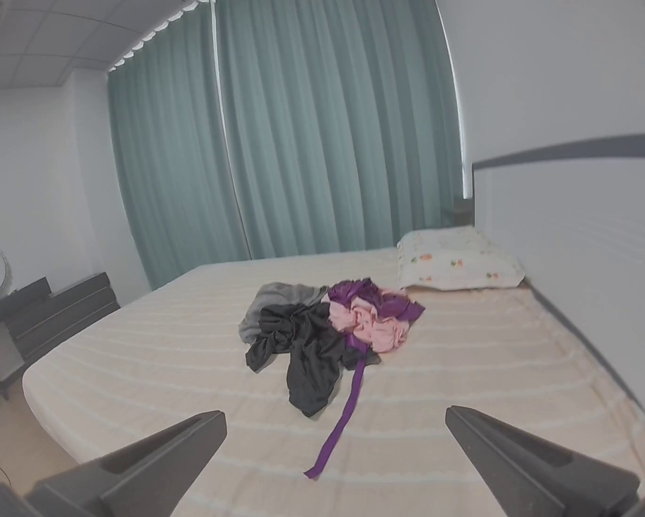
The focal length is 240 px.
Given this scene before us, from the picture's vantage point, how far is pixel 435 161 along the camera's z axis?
1519 mm

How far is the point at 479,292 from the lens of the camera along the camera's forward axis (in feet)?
2.291

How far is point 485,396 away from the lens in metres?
0.333

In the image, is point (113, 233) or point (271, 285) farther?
point (113, 233)

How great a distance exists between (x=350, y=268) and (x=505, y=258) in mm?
659

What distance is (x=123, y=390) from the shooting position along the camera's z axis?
0.485 metres

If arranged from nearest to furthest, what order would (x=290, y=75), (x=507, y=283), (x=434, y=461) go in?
(x=434, y=461)
(x=507, y=283)
(x=290, y=75)

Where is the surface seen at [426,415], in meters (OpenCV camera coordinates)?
(0.174, 0.255, 0.330)

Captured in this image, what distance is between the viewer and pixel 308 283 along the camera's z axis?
1.037 meters

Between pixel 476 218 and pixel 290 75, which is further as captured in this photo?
pixel 290 75

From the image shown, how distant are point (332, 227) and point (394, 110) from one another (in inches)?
36.73

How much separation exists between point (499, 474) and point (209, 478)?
42.0 cm

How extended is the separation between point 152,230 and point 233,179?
49.12 inches

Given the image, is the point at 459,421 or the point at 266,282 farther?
the point at 266,282

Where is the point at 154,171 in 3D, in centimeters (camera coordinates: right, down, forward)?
(-168.7, -92.2, 214.4)

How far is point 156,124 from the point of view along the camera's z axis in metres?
1.985

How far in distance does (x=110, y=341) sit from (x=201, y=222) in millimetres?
1551

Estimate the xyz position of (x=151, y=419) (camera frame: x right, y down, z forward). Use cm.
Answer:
(-37.6, 33.3, 38.8)

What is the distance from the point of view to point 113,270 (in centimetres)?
223.4

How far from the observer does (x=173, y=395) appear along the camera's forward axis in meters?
0.464

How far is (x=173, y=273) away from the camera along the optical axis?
247.1 centimetres

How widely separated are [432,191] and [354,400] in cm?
156.0

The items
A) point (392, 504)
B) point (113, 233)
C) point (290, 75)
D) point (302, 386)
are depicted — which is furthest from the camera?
point (113, 233)
